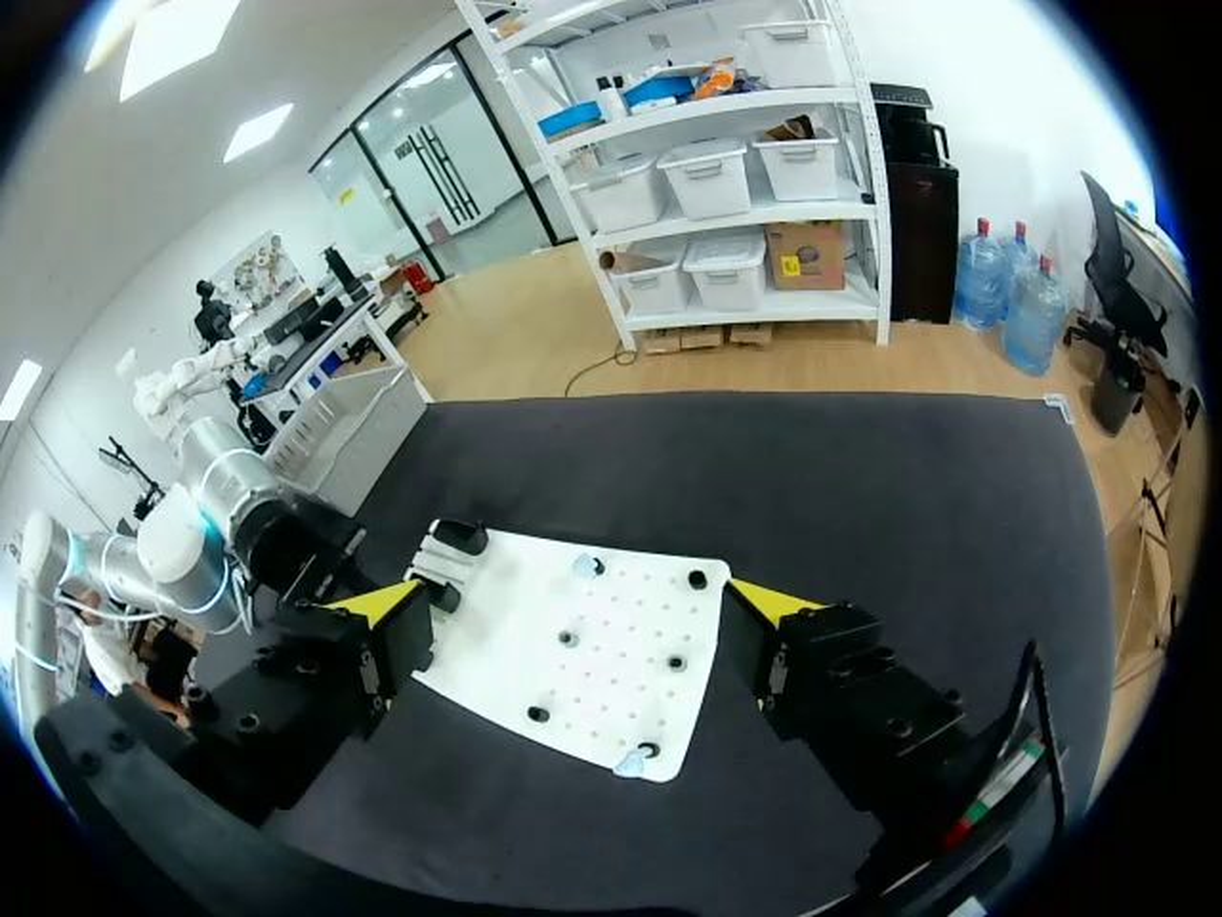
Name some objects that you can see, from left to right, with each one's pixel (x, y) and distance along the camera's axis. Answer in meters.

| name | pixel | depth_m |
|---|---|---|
| white plastic crate | [340, 442] | 0.673 |
| white storage bin | [627, 191] | 1.239 |
| white storage bin | [663, 289] | 1.566 |
| cardboard box | [665, 341] | 1.762 |
| cardboard box | [697, 337] | 1.671 |
| white storage bin | [707, 178] | 1.065 |
| white storage bin | [728, 270] | 1.354 |
| cardboard box | [747, 333] | 1.554 |
| white storage bin | [797, 169] | 0.971 |
| cardboard box | [808, 255] | 1.283 |
| white metal shelf | [848, 205] | 0.969 |
| white metal shelf | [858, 300] | 1.281 |

